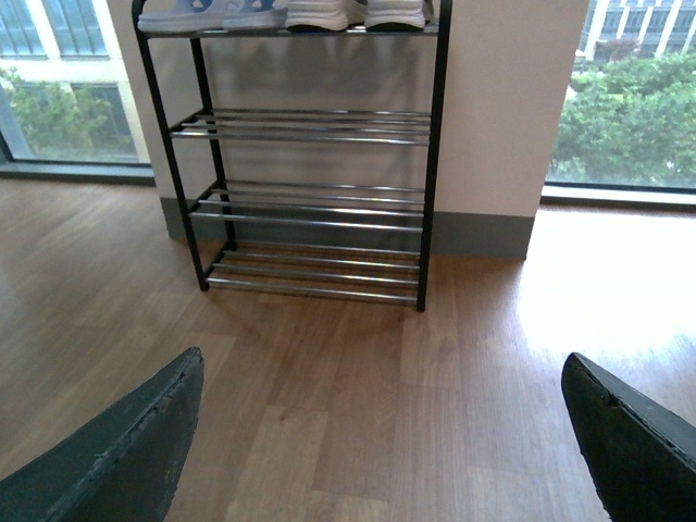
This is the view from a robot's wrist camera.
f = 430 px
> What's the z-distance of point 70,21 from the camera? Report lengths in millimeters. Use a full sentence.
The estimated depth of point 70,21 from the camera is 1274 millimeters.
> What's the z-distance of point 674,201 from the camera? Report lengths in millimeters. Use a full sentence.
The estimated depth of point 674,201 from the camera is 1202 millimeters.
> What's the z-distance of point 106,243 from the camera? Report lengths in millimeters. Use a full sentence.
The estimated depth of point 106,243 from the camera is 1208 millimeters.
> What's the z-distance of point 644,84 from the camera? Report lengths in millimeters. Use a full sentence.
The estimated depth of point 644,84 from the camera is 1107 millimeters.
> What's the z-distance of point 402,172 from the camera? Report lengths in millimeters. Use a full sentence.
The estimated depth of point 402,172 from the camera is 989 millimeters.
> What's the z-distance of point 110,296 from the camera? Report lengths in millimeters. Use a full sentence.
The estimated depth of point 110,296 from the camera is 1008 millimeters.
